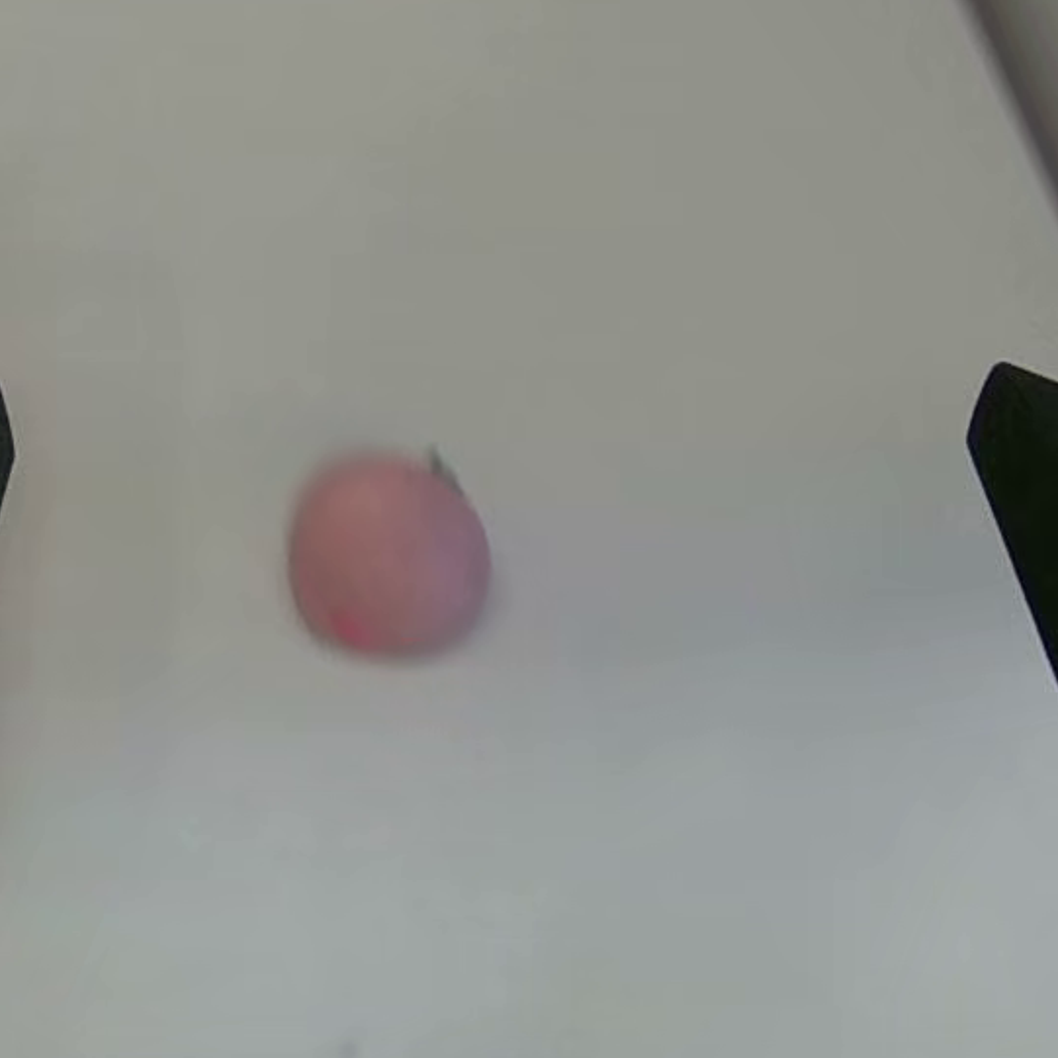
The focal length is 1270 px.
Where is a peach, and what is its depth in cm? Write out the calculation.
Position in the image: (390, 556)
Endpoints: (390, 452), (390, 661)
Size in the image = 661 - 452 = 209 px
Physical size ~ 6.6 cm
Distance = focal length * physical size / size in the image = 1270 * 6.6 / 209 = 40.1 cm
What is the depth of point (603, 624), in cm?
41.2
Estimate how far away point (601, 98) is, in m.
0.56
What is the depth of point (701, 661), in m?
0.40
